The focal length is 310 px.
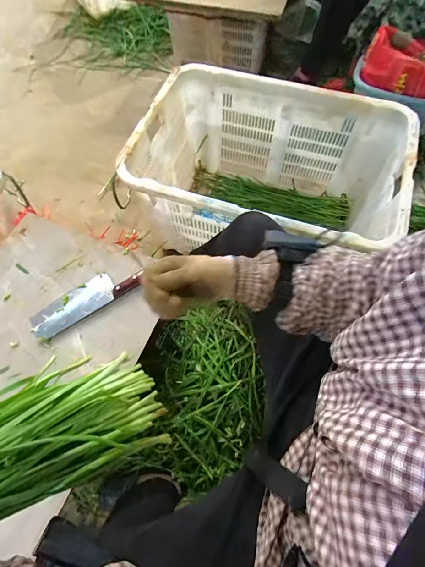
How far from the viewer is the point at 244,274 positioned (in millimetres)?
401

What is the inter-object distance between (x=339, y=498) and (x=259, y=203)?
969 mm

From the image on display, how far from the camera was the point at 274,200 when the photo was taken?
3.597 ft

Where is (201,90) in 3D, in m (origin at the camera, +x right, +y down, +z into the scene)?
(-0.032, -0.574, 0.941)

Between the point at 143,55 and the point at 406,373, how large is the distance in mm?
1751

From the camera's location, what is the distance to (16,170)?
1127mm

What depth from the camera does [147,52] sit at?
1.472m

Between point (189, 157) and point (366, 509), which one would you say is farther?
point (189, 157)

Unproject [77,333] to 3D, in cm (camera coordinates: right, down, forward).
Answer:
(-27.5, 10.2, 62.9)

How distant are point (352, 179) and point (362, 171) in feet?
0.163

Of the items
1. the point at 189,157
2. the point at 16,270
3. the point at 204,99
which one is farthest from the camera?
the point at 189,157

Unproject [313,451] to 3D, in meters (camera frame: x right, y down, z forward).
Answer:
(0.122, 0.204, 0.374)

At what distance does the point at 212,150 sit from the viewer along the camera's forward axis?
111.5 centimetres

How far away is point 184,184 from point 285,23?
725 mm

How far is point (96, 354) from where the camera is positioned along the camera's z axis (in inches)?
24.22

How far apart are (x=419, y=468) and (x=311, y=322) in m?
0.233

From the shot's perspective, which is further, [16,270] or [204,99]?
[204,99]

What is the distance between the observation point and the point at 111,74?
4.842 ft

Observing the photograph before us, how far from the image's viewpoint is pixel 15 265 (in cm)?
69.8

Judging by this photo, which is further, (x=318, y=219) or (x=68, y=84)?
(x=68, y=84)

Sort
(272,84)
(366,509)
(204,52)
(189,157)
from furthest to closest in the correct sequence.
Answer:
(204,52) > (189,157) > (272,84) > (366,509)

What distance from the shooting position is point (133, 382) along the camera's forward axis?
338 mm

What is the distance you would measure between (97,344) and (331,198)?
899mm
